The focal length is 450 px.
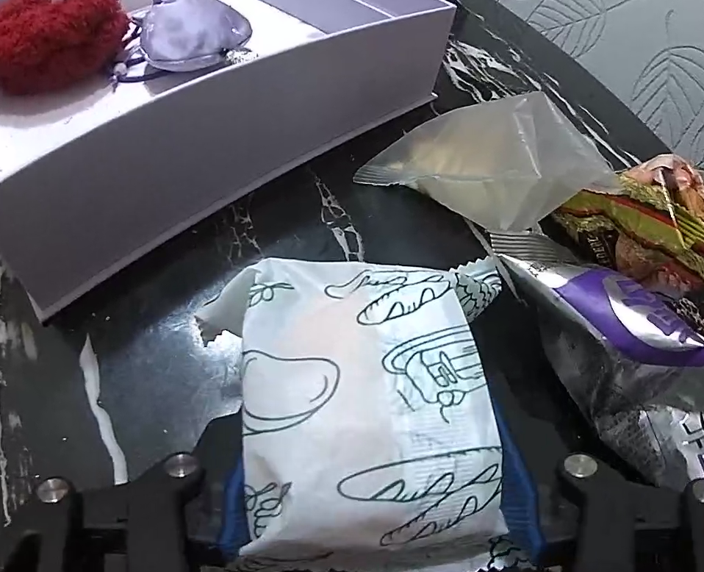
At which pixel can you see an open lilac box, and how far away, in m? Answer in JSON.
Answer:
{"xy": [202, 138], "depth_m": 0.139}

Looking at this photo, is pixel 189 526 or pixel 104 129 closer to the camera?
pixel 189 526

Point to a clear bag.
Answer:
(503, 164)

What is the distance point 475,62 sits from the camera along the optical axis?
10.62 inches

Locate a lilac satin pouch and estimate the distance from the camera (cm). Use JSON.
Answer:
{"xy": [194, 31], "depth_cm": 19.2}

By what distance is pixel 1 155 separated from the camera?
0.548 feet

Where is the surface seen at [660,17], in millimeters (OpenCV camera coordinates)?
(311, -269, 317)

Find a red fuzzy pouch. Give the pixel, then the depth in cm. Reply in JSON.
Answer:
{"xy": [47, 39], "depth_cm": 16.1}

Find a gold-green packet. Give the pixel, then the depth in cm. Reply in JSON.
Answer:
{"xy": [658, 220], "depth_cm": 12.2}

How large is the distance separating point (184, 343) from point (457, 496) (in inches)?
3.86

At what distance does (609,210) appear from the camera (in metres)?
0.143

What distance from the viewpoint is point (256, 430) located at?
8.1 cm

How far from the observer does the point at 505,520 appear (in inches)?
2.96

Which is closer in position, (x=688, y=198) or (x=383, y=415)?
(x=383, y=415)

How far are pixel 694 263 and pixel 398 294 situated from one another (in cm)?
11.5

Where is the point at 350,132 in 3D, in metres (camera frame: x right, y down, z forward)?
(-0.001, -0.070, 0.199)

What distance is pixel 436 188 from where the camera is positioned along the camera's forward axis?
16.2 cm

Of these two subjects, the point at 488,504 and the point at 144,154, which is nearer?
the point at 488,504

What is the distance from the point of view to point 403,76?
19.7cm

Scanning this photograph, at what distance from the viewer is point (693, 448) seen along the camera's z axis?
9.1 cm

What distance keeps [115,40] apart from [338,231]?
0.166 metres

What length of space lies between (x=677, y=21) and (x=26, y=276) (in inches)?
20.97
